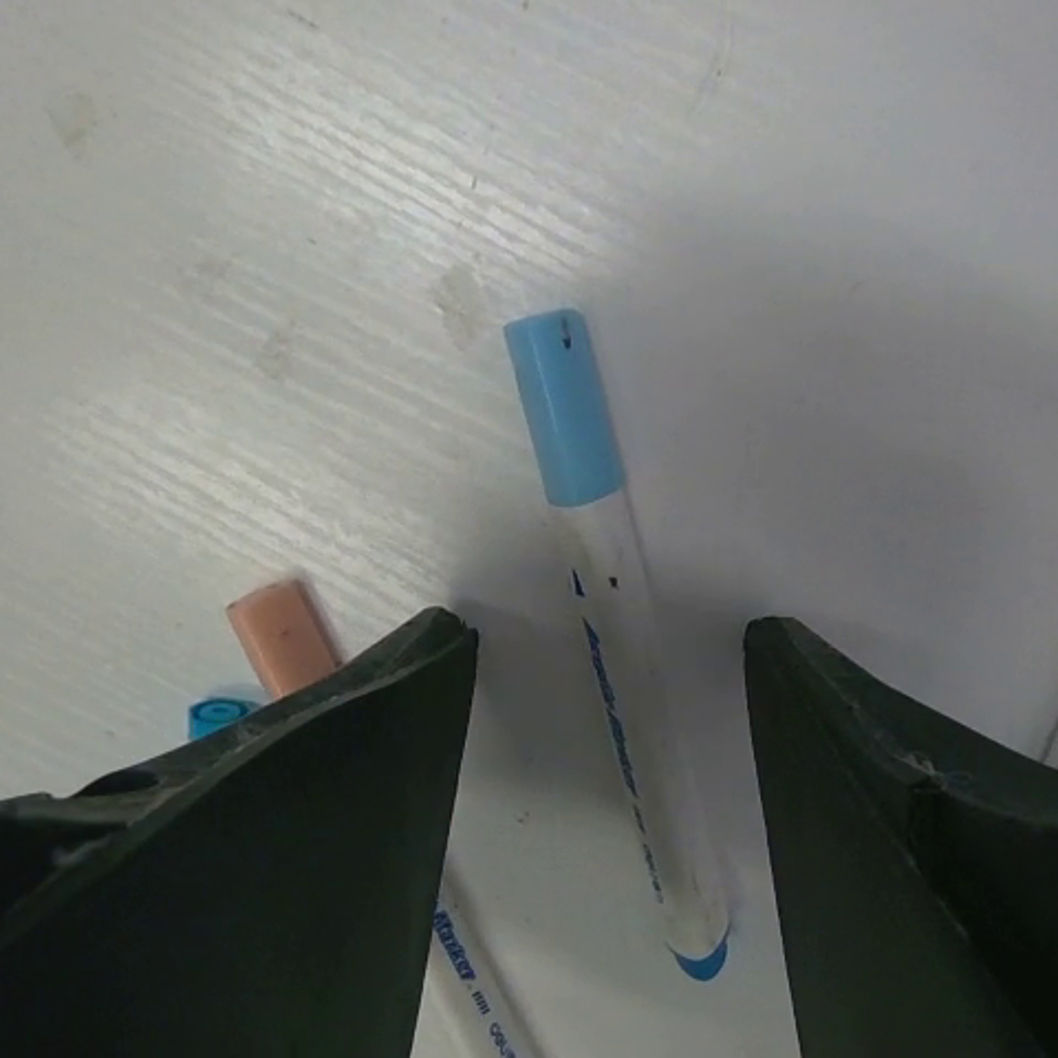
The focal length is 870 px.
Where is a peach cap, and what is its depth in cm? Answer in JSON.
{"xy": [285, 638], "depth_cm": 14.9}
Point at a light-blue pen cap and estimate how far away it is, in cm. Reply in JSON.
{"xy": [567, 411], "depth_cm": 13.6}
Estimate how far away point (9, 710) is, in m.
0.159
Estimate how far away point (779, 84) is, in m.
0.132
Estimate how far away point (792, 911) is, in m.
0.111
